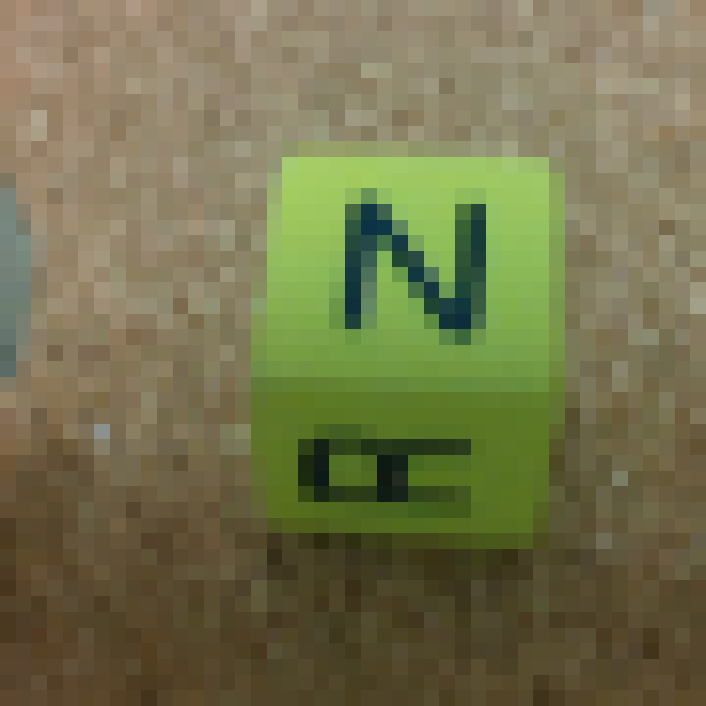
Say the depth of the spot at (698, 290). 22.6 centimetres
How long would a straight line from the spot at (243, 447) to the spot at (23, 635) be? 3.6 centimetres
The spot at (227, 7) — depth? 26.5 centimetres
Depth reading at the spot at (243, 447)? 21.4 centimetres
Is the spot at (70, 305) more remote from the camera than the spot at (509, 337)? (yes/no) yes
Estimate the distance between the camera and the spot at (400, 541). 20.5 centimetres
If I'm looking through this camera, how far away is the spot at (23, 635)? 20.0 centimetres
